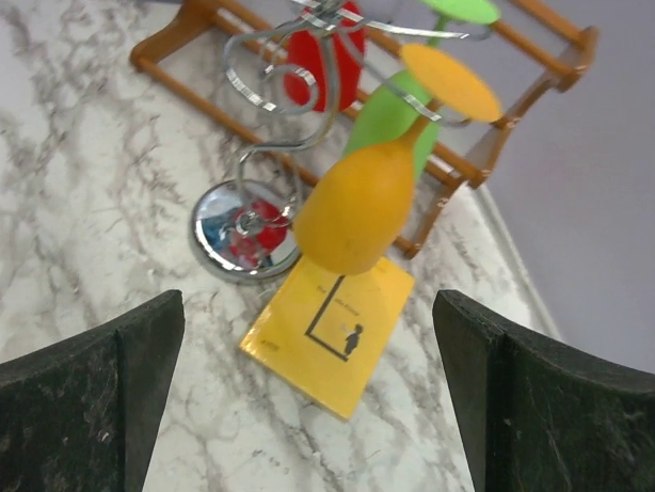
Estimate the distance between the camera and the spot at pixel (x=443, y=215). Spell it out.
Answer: Sixty-eight centimetres.
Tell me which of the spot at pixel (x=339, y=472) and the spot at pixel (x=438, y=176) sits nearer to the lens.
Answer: The spot at pixel (x=339, y=472).
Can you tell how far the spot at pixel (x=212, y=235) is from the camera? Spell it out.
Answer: Fifty-one centimetres.
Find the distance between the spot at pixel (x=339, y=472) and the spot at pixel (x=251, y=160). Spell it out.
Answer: Forty-two centimetres.
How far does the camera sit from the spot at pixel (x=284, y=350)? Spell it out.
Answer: Forty-eight centimetres.
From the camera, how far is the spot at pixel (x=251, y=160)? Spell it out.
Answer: Sixty-one centimetres.
